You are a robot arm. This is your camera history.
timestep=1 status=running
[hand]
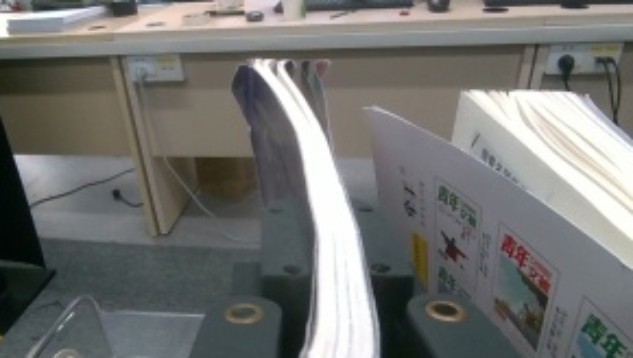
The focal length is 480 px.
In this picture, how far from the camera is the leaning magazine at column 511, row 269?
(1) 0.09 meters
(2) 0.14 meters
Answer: (2)
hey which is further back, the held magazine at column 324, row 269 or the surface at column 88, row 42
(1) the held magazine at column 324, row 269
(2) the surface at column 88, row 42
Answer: (2)
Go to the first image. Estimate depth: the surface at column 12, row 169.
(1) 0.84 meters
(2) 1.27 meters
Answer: (2)
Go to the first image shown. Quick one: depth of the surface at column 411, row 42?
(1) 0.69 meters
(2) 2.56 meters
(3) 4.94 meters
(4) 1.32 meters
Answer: (4)
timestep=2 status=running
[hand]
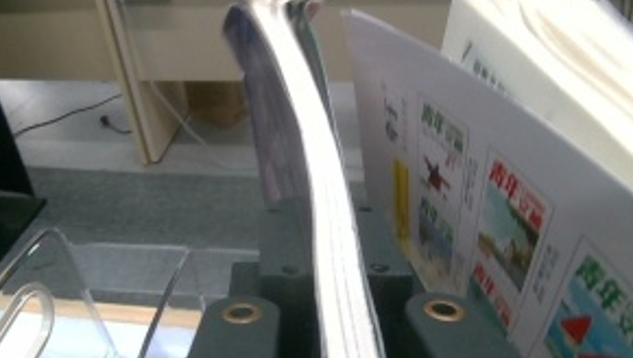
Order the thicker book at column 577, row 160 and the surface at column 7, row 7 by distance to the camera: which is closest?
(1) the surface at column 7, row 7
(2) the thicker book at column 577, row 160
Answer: (2)
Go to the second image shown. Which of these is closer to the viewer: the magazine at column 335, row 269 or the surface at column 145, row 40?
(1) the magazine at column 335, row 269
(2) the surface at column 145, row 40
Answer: (1)
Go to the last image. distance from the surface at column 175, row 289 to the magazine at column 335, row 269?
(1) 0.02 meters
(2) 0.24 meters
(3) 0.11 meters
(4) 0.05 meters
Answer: (2)
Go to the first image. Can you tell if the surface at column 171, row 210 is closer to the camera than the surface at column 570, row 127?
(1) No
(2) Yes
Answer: (1)
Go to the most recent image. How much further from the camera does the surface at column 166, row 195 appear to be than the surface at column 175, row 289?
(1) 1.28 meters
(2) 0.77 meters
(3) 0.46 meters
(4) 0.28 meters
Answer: (1)
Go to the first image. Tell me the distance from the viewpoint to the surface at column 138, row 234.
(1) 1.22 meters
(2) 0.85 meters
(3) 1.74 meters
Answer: (3)
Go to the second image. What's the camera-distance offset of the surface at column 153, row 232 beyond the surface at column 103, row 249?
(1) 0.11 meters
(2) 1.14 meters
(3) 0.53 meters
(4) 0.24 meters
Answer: (2)
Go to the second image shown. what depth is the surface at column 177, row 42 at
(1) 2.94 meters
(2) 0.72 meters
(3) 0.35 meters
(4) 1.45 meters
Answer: (4)
